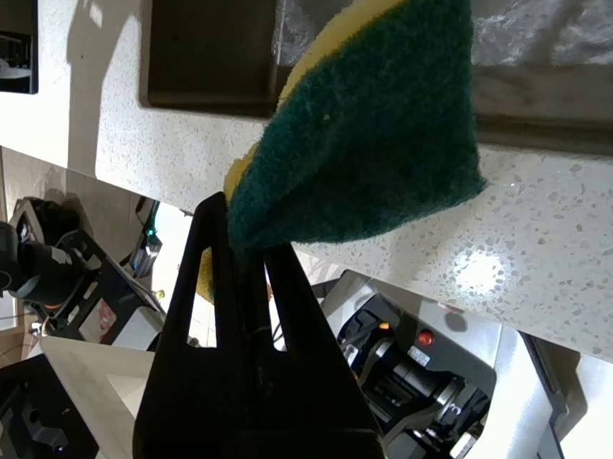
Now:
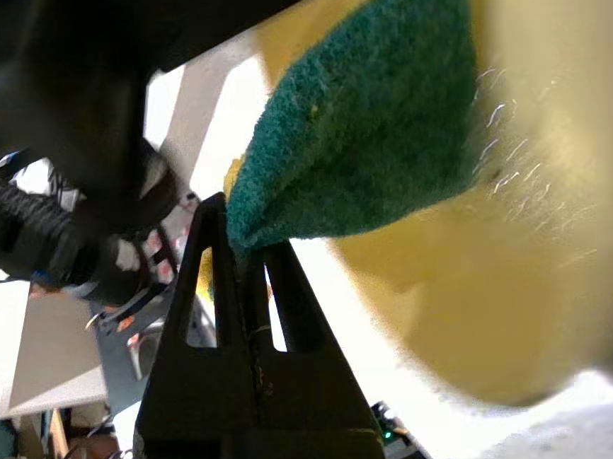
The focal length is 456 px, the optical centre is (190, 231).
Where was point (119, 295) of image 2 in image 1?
[62, 288]
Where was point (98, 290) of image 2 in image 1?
[39, 285]
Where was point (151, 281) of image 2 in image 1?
[85, 271]
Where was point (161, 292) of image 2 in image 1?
[95, 277]
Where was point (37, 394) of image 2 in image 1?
out of view
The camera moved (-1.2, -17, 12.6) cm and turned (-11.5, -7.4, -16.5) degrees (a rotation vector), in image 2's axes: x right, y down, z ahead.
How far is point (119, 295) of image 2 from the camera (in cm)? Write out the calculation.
Match in image 1: (62, 288)
Lens distortion: small
Corrected for the turn = (62, 288) rotated by (11.5, 7.4, 16.5) degrees = (125, 168)
Parallax in y = 168 - 295 = -127 px
Pixels from centre = 168 - 231 = -63 px
Depth = (focal length × move down - pixels from centre × move ahead) / parallax = (456 × (-17) - (-63) × 12.6) / (-127) = (-7752 - (-793.8)) / (-127) = -6958.2 / (-127) = 54.8 cm
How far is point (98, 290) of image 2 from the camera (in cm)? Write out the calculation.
Match in image 1: (39, 285)
Lens distortion: small
Corrected for the turn = (39, 285) rotated by (11.5, 7.4, 16.5) degrees = (105, 158)
Parallax in y = 158 - 290 = -132 px
Pixels from centre = 158 - 231 = -73 px
Depth = (focal length × move down - pixels from centre × move ahead) / parallax = (456 × (-17) - (-73) × 12.6) / (-132) = (-7752 - (-919.8)) / (-132) = -6832.2 / (-132) = 51.8 cm
